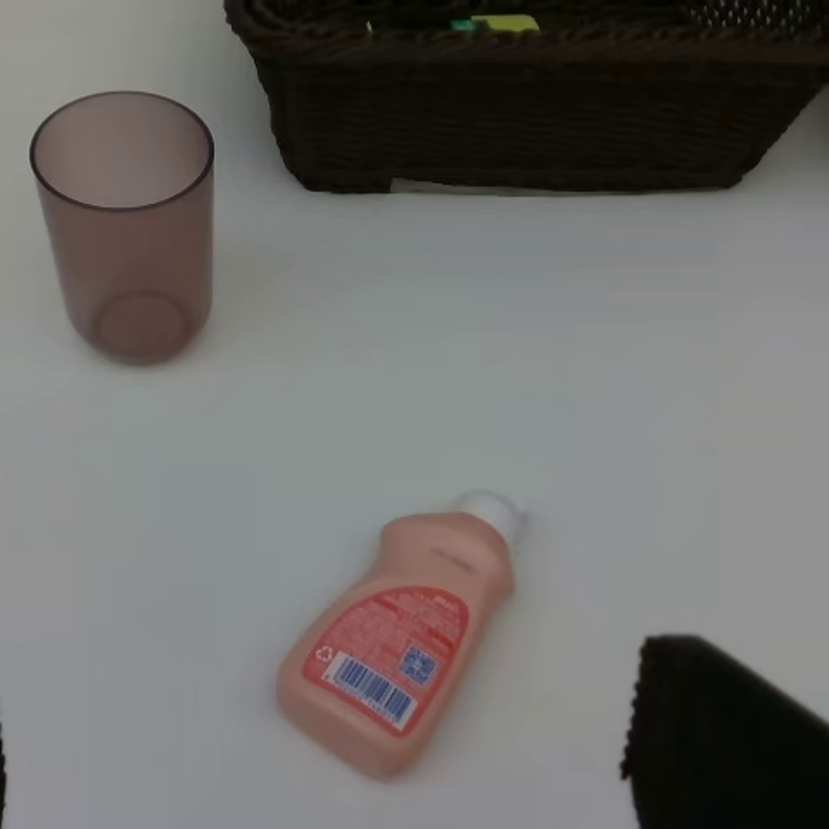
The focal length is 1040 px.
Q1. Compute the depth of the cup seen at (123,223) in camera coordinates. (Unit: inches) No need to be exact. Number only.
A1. 15

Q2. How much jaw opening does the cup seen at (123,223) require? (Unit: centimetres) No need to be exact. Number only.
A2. 6

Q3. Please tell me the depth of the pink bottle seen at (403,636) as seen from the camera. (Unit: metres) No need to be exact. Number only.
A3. 0.36

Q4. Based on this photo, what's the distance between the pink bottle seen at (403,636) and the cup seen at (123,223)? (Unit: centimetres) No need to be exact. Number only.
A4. 18

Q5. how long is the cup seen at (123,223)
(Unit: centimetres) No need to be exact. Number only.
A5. 11

